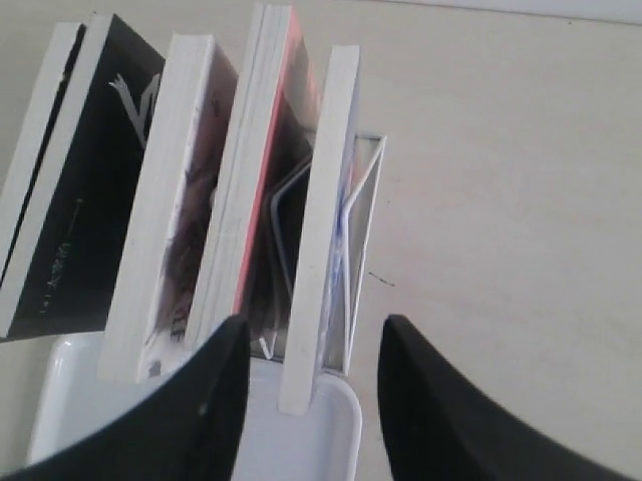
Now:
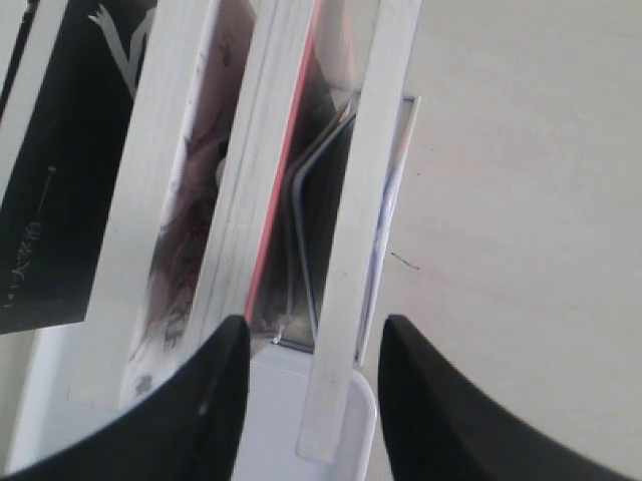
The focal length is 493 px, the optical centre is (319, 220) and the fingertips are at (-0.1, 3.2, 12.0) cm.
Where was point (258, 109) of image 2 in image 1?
[240, 146]
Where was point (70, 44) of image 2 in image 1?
[95, 105]
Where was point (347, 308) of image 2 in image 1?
[313, 294]
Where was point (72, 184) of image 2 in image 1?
[95, 213]
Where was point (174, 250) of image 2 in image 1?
[177, 259]
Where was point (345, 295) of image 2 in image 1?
[311, 282]
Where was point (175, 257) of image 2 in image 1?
[178, 265]
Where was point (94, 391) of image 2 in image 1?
[117, 371]
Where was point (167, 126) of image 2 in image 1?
[171, 161]
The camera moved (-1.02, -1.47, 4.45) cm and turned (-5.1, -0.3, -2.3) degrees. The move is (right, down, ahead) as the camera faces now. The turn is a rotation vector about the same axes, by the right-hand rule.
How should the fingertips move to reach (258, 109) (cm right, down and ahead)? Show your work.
In image 1: (240, 146)
Lens distortion: small, but the point shifts too little to triangulate reliably
Depth ≈ 14.8 cm
Right of the camera = (x - centre x) · depth / focal length = (258 - 319) · 14.8 / 493 = -1.8 cm
Down from the camera = (y - centre y) · depth / focal length = (109 - 220) · 14.8 / 493 = -3.3 cm
Offset = (right, down, depth) - fingertips = (-1.8, -3.3, 14.8) - (-0.1, 3.2, 12.0) = (-1.7, -6.5, 2.8) cm
Would the fingertips close on that exact spot? no
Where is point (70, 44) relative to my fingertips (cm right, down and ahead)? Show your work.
In image 1: (95, 105)
Lens distortion: small
Without the rotation = (95, 105) rotated by (5.1, 0.3, 2.3) degrees = (98, 49)
Parallax in x = 98 - 70 = 28 px
Pixels from centre = 98 - 319 = -221 px
Depth = (focal length · move right - pixels from centre · move ahead) / parallax = (493 · (-1.02) - (-221) · 4.45) / 28 = (-502.86 - (-983.45)) / 28 = 480.59 / 28 = 17.2 cm
Right of the camera ≈ -8.5 cm
Down from the camera ≈ -6.0 cm
Offset = (right, down, depth) - fingertips = (-8.5, -6.0, 17.2) - (-0.1, 3.2, 12.0) = (-8.4, -9.2, 5.2) cm
Would the fingertips close on that exact spot? no
